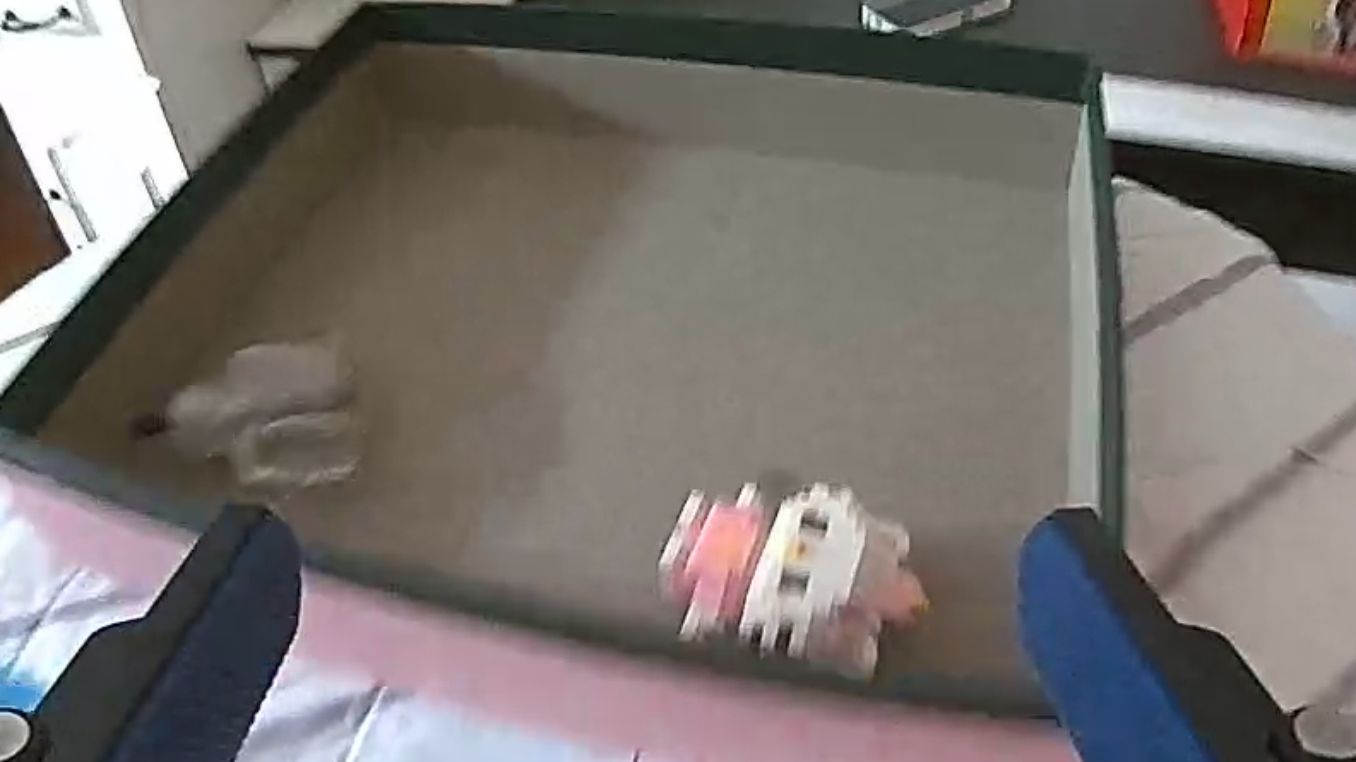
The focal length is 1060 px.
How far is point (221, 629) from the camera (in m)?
0.09
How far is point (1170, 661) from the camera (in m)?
0.08
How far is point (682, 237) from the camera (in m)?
0.36
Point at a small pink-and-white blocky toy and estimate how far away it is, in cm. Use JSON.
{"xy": [810, 581], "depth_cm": 22.1}
